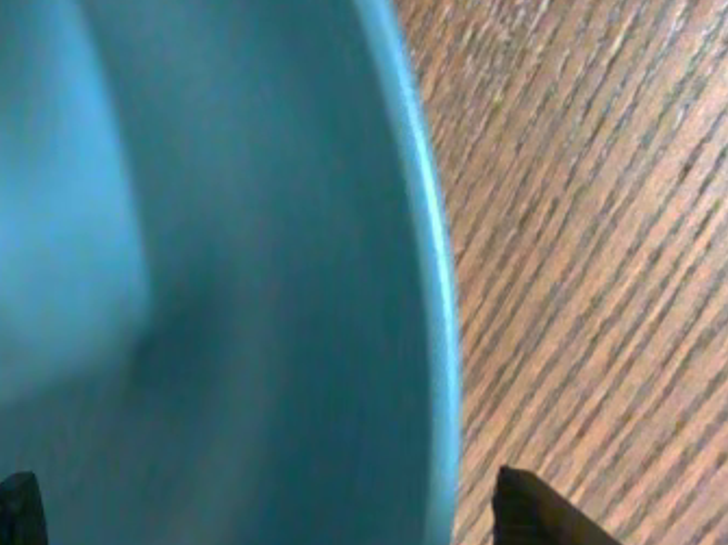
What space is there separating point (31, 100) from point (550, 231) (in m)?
0.077

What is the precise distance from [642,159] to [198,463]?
8.1cm

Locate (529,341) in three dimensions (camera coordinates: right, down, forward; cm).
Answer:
(2.3, 1.0, 10.5)

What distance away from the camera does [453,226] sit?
0.100 m

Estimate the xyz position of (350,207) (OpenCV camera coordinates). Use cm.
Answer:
(-0.2, -0.9, 9.8)

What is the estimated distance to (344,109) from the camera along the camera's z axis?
0.308 feet

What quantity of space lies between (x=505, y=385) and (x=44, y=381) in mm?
74

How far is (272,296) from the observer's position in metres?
0.105

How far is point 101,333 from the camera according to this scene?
0.110 m

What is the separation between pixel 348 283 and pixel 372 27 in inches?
1.38

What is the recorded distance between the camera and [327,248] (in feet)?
0.332

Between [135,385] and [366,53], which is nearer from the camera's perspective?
[366,53]

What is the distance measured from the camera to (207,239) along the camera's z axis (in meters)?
0.104

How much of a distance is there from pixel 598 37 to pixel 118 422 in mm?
92

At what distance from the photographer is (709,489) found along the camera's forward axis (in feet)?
0.363

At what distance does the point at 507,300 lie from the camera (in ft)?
0.339

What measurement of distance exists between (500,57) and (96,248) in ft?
0.213

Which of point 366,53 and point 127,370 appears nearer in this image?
point 366,53

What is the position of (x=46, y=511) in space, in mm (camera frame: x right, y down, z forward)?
(-57, 43, 121)

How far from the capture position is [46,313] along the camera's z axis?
0.110 m
